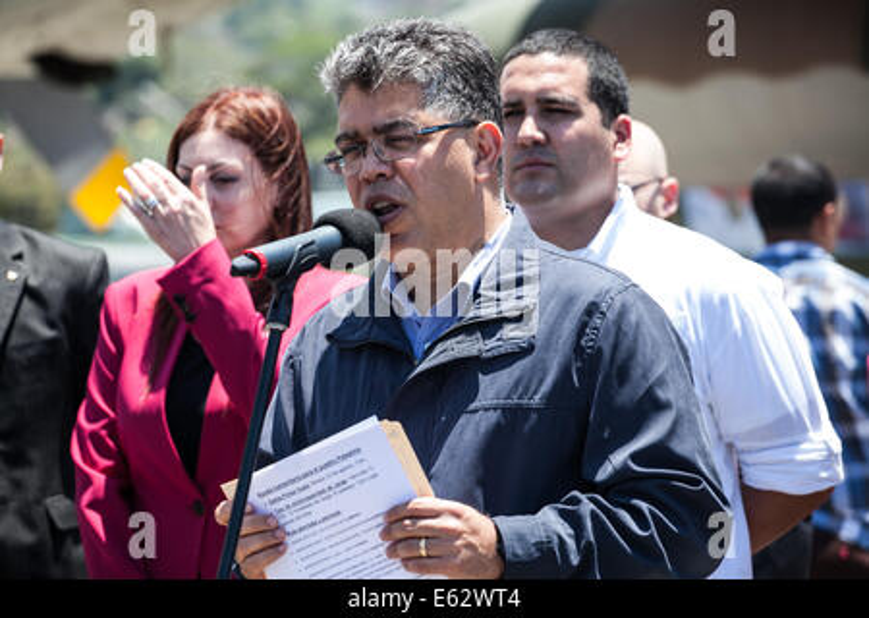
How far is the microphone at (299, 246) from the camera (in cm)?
397.9
